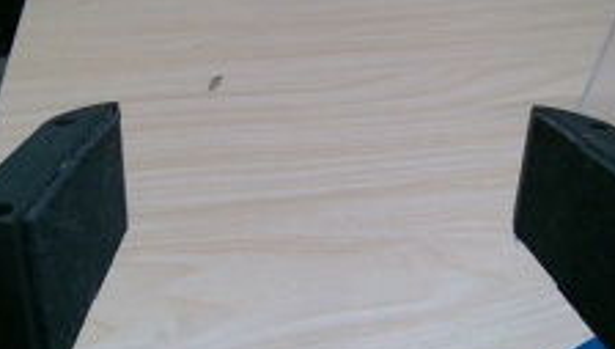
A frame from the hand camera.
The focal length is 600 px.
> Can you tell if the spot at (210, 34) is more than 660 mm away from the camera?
No.
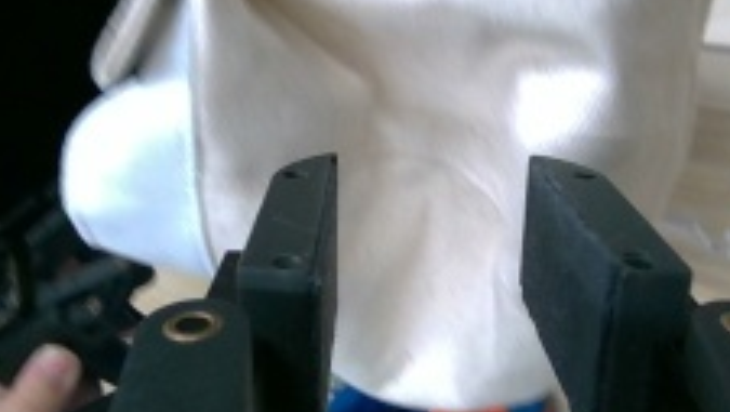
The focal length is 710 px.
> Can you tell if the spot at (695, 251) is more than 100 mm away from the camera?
Yes.
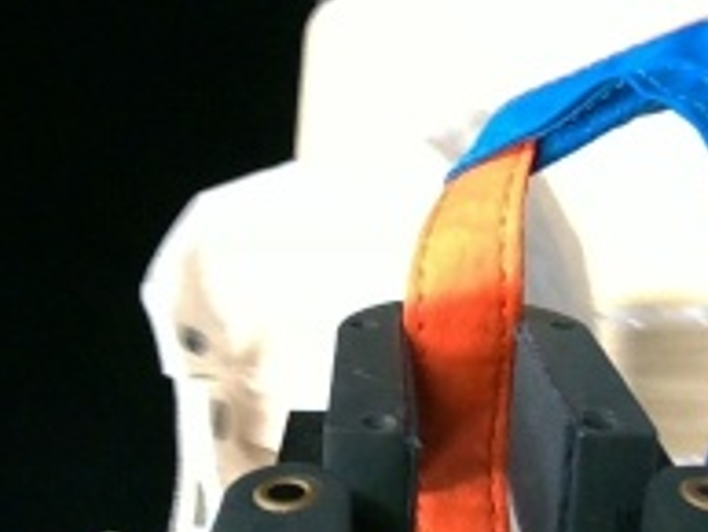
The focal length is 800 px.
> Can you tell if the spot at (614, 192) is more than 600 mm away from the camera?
No.
